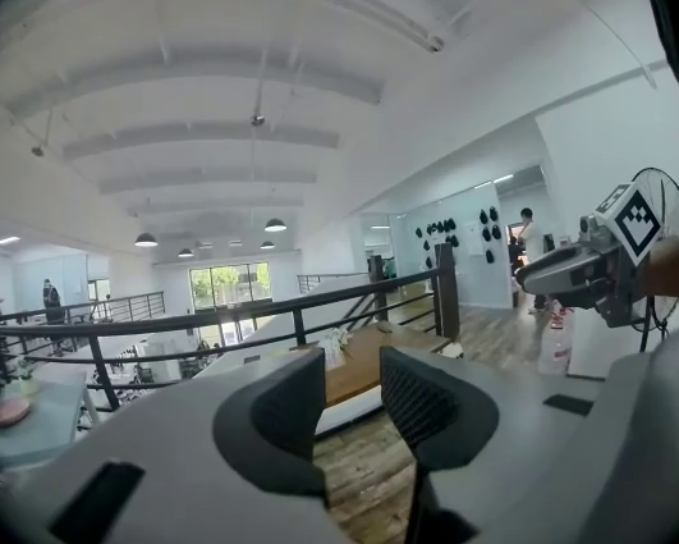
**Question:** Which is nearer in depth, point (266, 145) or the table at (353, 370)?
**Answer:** The table at (353, 370).

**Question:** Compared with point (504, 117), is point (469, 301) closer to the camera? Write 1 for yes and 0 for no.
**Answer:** 0

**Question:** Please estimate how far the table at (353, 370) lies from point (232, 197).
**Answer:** 5.75 m.

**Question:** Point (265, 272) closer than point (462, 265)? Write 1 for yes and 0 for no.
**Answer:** 0

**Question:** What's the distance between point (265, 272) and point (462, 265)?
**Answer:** 6.11 m.

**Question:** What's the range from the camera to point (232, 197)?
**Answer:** 4.92 m.

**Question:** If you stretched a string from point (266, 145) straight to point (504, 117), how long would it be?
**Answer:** 3.84 m.

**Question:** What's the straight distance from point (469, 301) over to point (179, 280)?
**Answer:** 8.60 m.

